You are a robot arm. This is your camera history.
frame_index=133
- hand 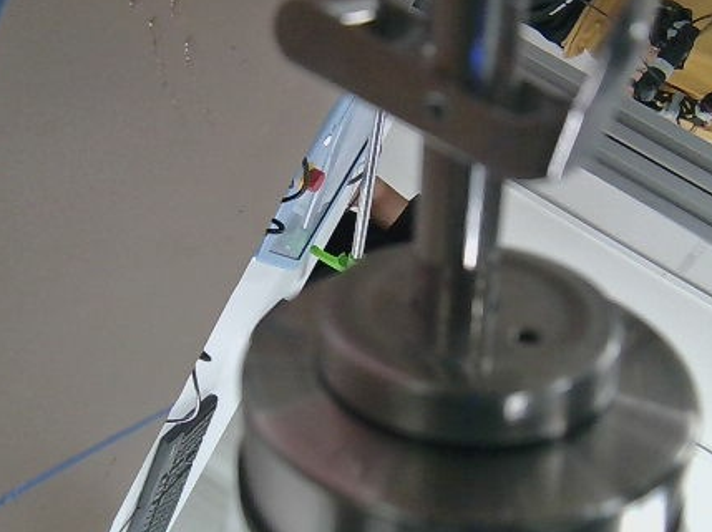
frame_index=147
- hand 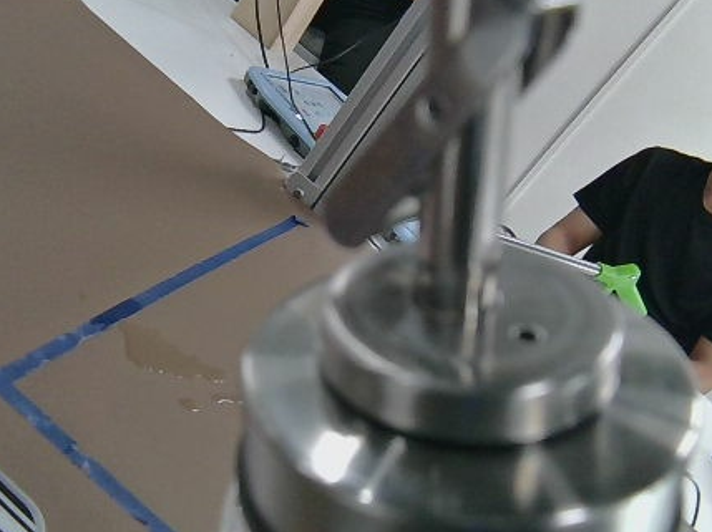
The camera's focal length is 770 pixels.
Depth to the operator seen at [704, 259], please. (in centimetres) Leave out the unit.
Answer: 156.5
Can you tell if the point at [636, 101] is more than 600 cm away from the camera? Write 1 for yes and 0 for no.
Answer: 0
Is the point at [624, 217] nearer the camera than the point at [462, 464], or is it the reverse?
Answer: point at [462, 464]
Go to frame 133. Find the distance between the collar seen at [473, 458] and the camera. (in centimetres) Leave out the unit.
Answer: 14.7
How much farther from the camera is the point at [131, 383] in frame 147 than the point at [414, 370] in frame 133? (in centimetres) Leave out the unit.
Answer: 26.8
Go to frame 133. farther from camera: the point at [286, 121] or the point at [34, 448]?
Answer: point at [286, 121]
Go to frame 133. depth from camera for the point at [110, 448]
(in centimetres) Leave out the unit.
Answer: 63.4
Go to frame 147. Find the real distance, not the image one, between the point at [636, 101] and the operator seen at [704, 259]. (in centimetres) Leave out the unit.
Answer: 98.6
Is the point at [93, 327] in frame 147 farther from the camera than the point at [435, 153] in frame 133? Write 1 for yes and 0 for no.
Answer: 1
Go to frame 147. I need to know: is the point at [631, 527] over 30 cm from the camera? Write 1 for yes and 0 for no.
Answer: 0
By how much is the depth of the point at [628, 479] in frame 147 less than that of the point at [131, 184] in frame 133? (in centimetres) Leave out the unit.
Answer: 28.5
